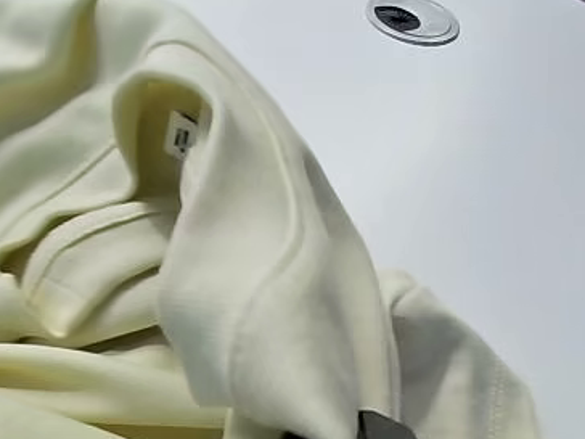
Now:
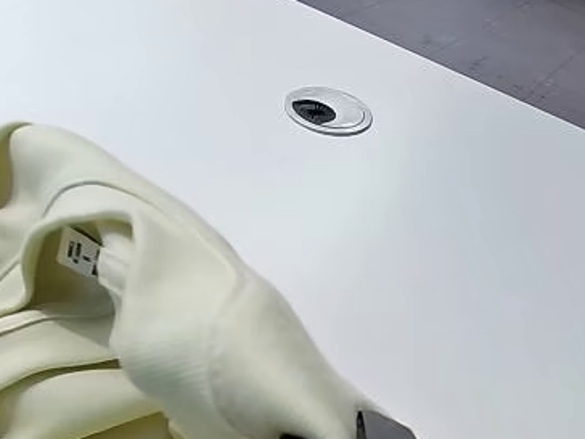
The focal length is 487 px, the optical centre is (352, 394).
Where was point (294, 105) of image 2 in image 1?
[377, 10]
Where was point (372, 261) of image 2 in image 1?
[451, 179]
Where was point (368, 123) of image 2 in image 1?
[455, 33]
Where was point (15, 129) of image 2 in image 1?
out of view
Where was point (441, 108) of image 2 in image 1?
[534, 23]
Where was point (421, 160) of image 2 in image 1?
[510, 76]
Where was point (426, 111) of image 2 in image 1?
[518, 25]
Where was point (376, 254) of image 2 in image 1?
[457, 172]
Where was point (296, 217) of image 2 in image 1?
[374, 128]
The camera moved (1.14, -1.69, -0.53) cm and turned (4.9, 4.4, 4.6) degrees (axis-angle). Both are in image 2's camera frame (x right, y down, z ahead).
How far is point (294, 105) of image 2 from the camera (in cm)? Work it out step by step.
In image 1: (377, 10)
Lens distortion: small
Without the rotation = (377, 10) rotated by (-4.9, -4.4, -4.6) degrees = (312, 74)
Disparity in y = 74 - 105 = -31 px
Pixels from centre = 74 - 394 = -320 px
Depth = (focal length * move down - pixels from centre * move ahead) / disparity = (487 * (-1.69) - (-320) * (-0.53)) / (-31) = (-823.03 - 169.6) / (-31) = -992.63 / (-31) = 32.0 cm
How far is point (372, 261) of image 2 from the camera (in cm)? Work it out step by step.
In image 1: (451, 179)
Lens distortion: small
Without the rotation = (451, 179) rotated by (-4.9, -4.4, -4.6) degrees = (395, 224)
Disparity in y = 224 - 261 = -37 px
Pixels from centre = 224 - 394 = -170 px
Depth = (focal length * move down - pixels from centre * move ahead) / disparity = (487 * (-1.69) - (-170) * (-0.53)) / (-37) = (-823.03 - 90.1) / (-37) = -913.13 / (-37) = 24.7 cm
